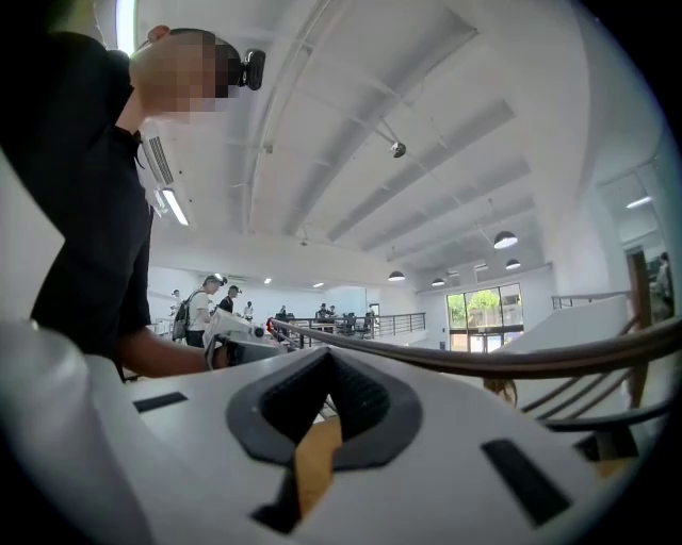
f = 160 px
Q: Can you tell if the spot at (230, 261) is more than 3 meters away from the camera? Answer yes or no.
A: yes
Q: depth from camera for the spot at (368, 167)
Measure in meters. Reply in plain English.
A: 2.64 meters, roughly.
Q: does the spot at (308, 172) sit further than 4 meters away from the lens
Answer yes or no.
A: no
Q: Give me the depth of the spot at (439, 358). Measure in meters. Reply in plain English.
A: Around 0.47 meters.
Q: What's the camera-distance offset of the spot at (384, 231) beyond the spot at (240, 151)? Measure in meters. Reply in plain English.
A: The spot at (384, 231) is farther by 2.76 meters.
Q: What's the z-distance of the spot at (208, 195) from the camera? Measure in meters. Reply in plain English.
A: Around 2.59 meters.
Q: What is the Euclidean distance between the spot at (384, 231) and the spot at (439, 358)? Measure in meters. Reply in plain English.
A: About 4.62 meters apart.
